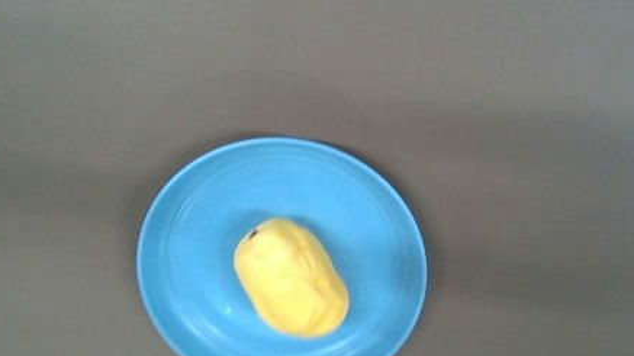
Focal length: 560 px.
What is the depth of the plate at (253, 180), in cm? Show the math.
True size ≈ 19.8 cm
Opposite edges: (138, 268), (427, 268)
Size in the image = 427 − 138 = 289 px
Distance from the camera = focal length × true size / size in the image = 560 × 19.8 / 289 = 38.4 cm
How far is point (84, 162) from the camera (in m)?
0.382
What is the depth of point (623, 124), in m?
0.363
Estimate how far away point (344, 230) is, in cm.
39.0
